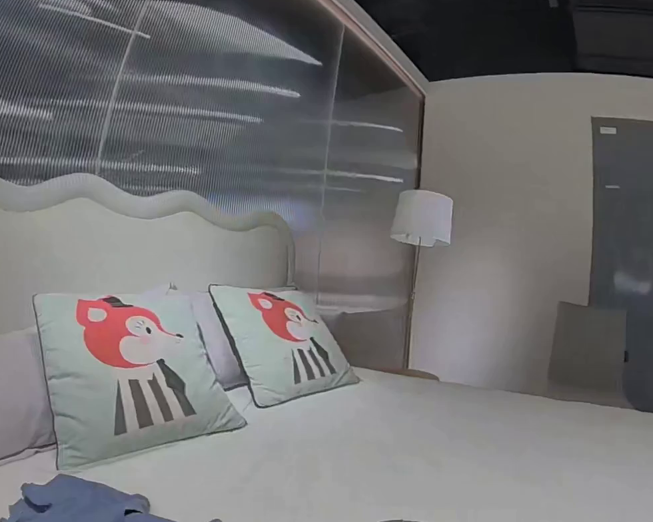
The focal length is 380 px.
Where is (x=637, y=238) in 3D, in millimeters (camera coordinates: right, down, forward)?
(2115, -297, 2058)

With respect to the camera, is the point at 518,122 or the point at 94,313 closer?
the point at 94,313

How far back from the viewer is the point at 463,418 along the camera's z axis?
2.749 feet

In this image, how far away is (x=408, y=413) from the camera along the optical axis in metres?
0.897

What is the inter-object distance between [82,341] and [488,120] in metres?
3.065

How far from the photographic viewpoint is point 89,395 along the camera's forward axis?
24.13 inches

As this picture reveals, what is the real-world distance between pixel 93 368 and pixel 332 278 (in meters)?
1.588

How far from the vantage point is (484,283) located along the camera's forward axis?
8.687 feet

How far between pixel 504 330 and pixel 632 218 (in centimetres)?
128.6

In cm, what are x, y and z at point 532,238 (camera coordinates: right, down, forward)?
(146.7, -22.4, 250.2)

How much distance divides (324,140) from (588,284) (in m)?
1.993

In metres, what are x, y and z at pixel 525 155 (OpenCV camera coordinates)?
(1.451, -0.888, 2.610)

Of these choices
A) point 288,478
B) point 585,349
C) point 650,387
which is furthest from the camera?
point 650,387

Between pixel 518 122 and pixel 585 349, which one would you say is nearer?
pixel 585 349

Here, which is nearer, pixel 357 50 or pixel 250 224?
pixel 250 224

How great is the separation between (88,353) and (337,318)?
161.2 cm

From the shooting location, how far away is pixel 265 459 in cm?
62.2

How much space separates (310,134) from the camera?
2.023m

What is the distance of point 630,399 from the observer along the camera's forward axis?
1.927 m

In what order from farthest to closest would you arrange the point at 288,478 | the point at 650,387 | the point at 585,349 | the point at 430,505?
the point at 650,387 → the point at 585,349 → the point at 288,478 → the point at 430,505

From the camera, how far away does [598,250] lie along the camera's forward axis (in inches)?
87.41

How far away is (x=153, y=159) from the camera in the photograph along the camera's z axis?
50.93 inches

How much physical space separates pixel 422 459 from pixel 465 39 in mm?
3595
